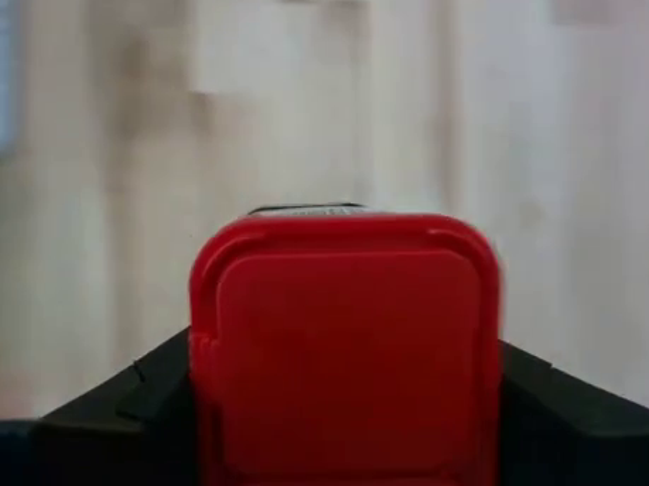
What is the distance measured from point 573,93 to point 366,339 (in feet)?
0.688

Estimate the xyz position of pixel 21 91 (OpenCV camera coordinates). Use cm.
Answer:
(-16.3, -8.2, 23.2)

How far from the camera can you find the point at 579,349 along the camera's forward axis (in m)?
0.223

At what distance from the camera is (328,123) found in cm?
22.9

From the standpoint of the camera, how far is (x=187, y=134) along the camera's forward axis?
231 millimetres

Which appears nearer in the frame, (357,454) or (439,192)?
(357,454)

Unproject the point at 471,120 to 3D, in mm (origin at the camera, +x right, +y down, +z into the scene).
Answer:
(70, -59, 227)

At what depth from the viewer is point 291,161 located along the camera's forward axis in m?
0.229

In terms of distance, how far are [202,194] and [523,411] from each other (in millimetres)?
192

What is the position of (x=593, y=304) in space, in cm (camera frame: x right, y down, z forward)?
(12.5, 2.9, 22.3)

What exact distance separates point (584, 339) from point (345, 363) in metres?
0.196

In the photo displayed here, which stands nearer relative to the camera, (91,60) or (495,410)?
(495,410)

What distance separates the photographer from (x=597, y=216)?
22.4 cm

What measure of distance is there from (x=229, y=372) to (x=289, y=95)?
0.187 meters

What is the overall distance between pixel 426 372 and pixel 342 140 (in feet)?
0.571

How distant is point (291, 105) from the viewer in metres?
0.230

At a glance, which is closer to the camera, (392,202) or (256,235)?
(256,235)

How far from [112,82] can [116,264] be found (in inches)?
3.80

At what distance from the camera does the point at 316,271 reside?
6.7 cm

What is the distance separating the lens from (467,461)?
72 mm

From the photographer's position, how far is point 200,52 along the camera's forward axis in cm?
23.2
